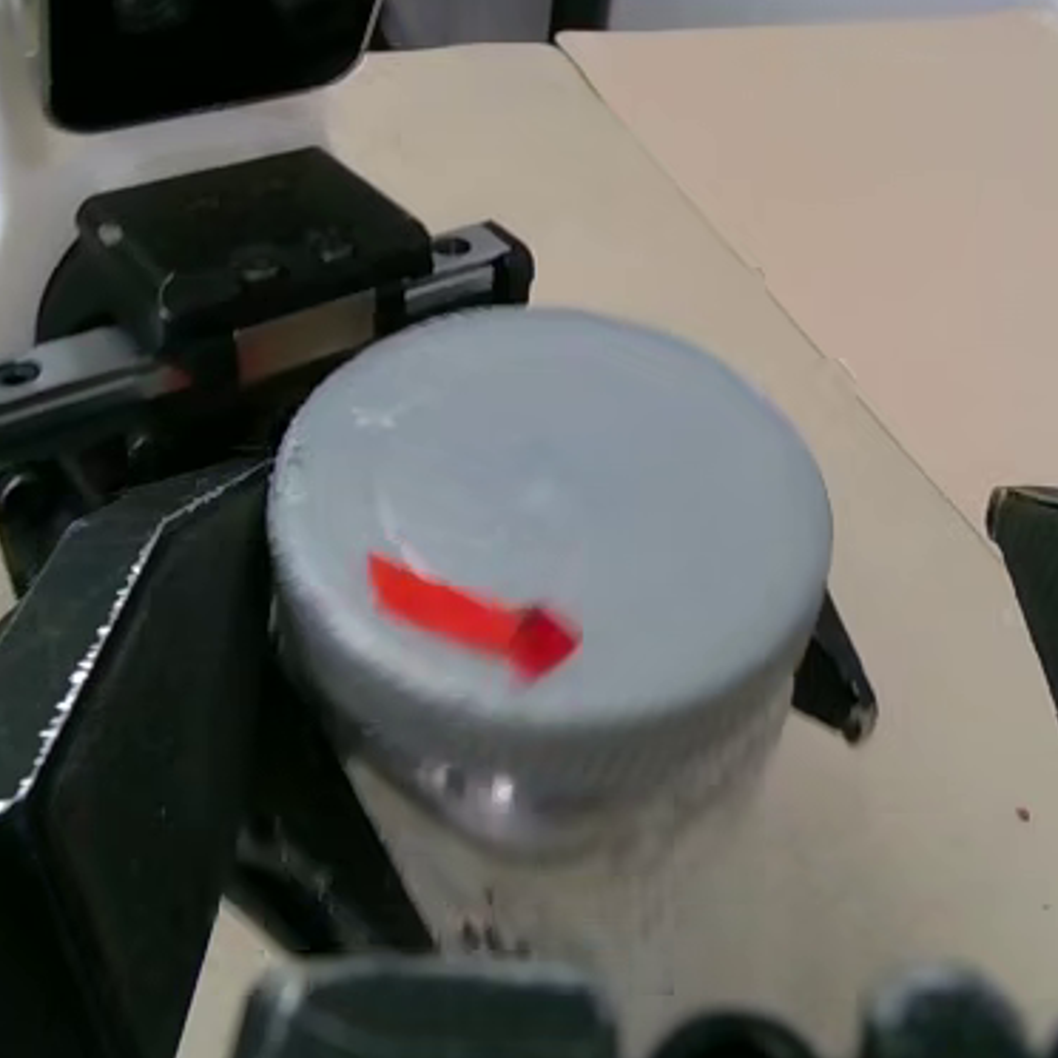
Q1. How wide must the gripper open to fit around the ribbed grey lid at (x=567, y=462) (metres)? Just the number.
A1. 0.044

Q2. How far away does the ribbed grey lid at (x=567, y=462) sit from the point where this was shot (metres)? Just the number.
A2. 0.095

